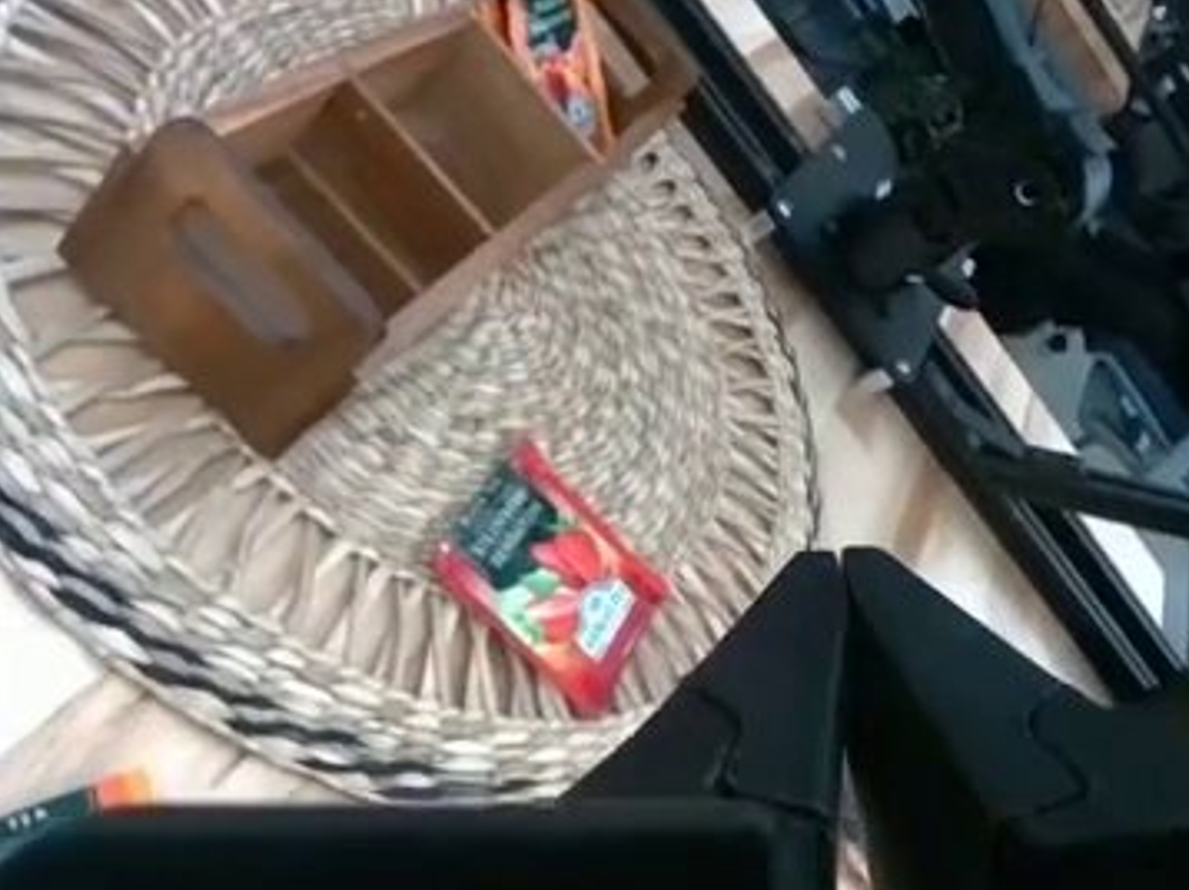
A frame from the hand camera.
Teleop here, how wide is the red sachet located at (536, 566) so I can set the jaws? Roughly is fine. 7 centimetres
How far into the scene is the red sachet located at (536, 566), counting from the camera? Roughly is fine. 35 centimetres
